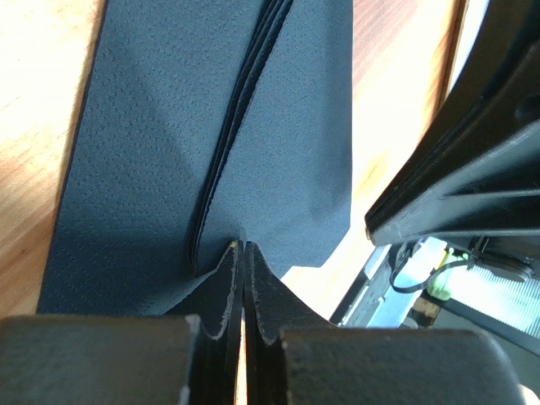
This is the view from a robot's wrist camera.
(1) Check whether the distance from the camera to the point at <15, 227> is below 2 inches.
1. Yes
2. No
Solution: 2
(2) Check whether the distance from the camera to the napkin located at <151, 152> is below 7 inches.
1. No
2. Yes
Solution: 2
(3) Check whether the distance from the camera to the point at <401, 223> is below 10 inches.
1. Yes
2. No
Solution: 1
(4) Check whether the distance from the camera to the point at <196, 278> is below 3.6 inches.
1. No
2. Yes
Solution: 1
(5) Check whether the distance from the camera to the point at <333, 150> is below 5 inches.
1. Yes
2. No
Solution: 2
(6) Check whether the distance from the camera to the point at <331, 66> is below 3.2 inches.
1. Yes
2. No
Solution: 2
